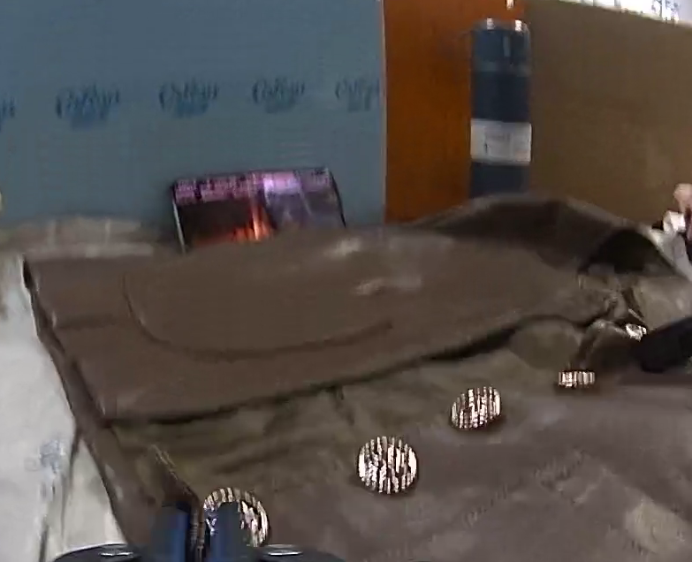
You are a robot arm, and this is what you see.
- Please tell me the depth of the spot at pixel column 22, row 294 as seen from the camera.
(A) 39cm (B) 24cm
- A
- Tell me the distance from the viewpoint to the spot at pixel column 677, row 130.
(A) 46cm (B) 221cm (C) 131cm (D) 78cm
- D
- What's the range from the camera to the spot at pixel column 680, row 301?
(A) 41cm (B) 81cm
- A
- Tell me how far into the scene the spot at pixel column 442, row 332 sits, measured from the camera.
(A) 49cm (B) 33cm
- B
- Which is more close to camera, the spot at pixel column 35, row 421 or the spot at pixel column 471, row 46?
(A) the spot at pixel column 35, row 421 (B) the spot at pixel column 471, row 46
- A
- What is the true 3D distance from the spot at pixel column 680, row 301 to the spot at pixel column 677, row 130?
(A) 23cm (B) 11cm (C) 47cm
- C
